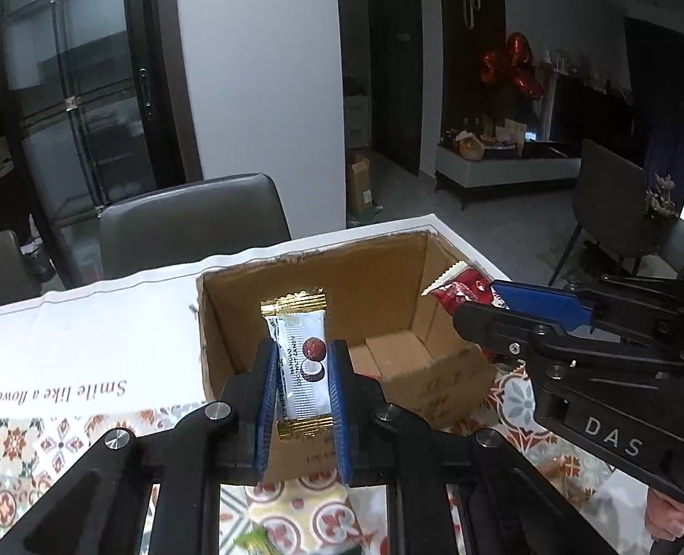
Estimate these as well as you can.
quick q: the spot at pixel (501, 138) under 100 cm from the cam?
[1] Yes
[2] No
2
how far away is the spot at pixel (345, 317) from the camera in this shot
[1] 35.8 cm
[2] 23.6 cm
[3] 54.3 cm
1
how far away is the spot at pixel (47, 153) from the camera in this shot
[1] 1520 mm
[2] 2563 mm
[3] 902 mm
3
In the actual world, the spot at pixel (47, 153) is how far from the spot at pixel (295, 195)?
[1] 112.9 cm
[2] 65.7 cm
1
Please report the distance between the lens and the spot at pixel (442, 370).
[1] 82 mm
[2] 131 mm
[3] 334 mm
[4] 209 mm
4
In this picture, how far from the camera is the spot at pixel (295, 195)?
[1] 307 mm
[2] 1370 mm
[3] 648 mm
2
